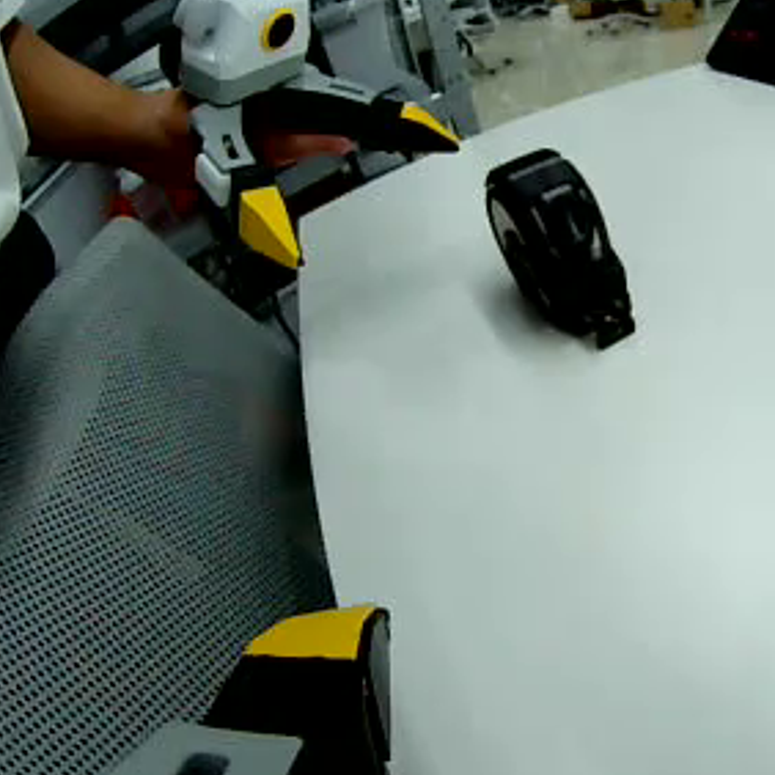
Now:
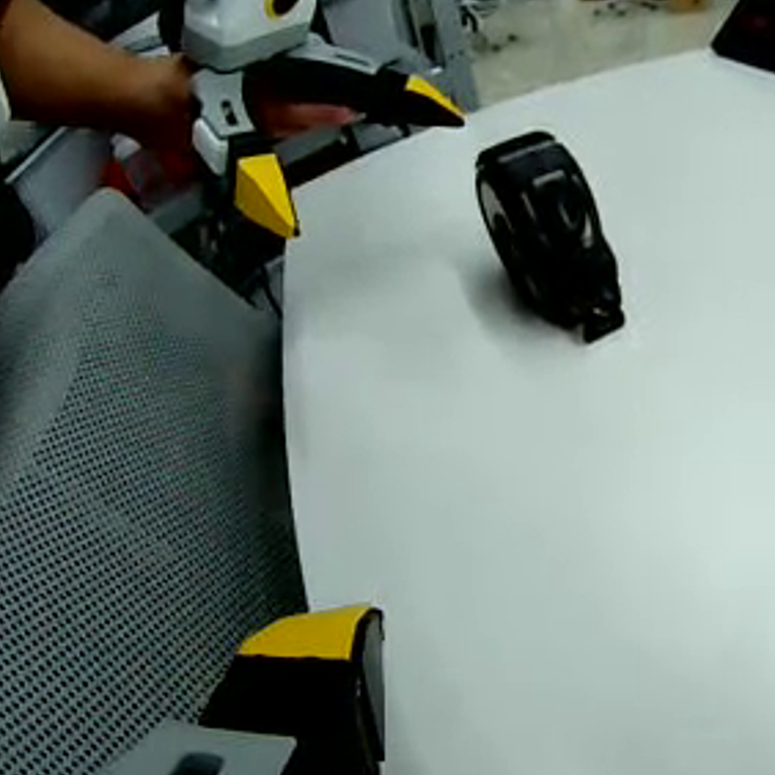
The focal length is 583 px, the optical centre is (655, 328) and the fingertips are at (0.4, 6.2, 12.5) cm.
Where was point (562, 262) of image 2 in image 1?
[572, 273]
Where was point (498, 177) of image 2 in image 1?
[508, 194]
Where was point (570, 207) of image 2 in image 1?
[578, 220]
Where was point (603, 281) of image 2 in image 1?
[613, 290]
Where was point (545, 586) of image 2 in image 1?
[559, 585]
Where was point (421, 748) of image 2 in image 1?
[433, 752]
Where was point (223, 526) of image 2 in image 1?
[252, 541]
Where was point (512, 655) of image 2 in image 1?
[525, 654]
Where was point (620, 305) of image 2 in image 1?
[630, 312]
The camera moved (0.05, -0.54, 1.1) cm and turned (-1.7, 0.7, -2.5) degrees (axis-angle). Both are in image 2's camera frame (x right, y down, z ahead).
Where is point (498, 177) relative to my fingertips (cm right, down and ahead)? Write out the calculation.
In image 1: (508, 194)
Lens distortion: small
Corrected for the turn = (508, 194) rotated by (1.7, -0.7, 2.5) degrees = (506, 169)
Disparity in x = 506 - 498 = 8 px, too small to triangulate
Depth by eye: about 27.3 cm
Right of the camera: about -7.7 cm
Down from the camera: about -7.4 cm
From the fingertips = (right, down, depth) - fingertips = (-7.7, -7.4, 27.3) - (0.4, 6.2, 12.5) = (-8.1, -13.6, 14.8) cm
Between the fingers? no
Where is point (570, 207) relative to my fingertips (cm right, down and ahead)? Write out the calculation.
In image 1: (578, 220)
Lens distortion: small
Corrected for the turn = (578, 220) rotated by (1.7, -0.7, 2.5) degrees = (575, 198)
Disparity in y = 198 - 207 = -9 px, too small to triangulate
Depth by eye: about 26.8 cm
Right of the camera: about -4.0 cm
Down from the camera: about -5.7 cm
From the fingertips = (right, down, depth) - fingertips = (-4.0, -5.7, 26.8) - (0.4, 6.2, 12.5) = (-4.4, -11.9, 14.3) cm
Between the fingers? no
